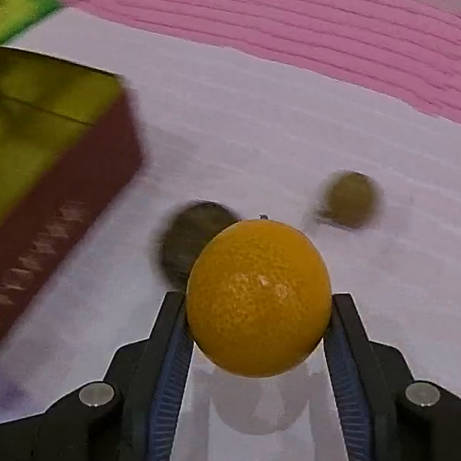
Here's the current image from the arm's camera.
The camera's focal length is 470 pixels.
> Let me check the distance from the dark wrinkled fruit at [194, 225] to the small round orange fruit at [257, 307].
Just about 93 millimetres.
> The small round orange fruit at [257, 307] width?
Close to 34 millimetres.
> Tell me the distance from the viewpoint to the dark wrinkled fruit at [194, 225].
I'd estimate 188 millimetres.
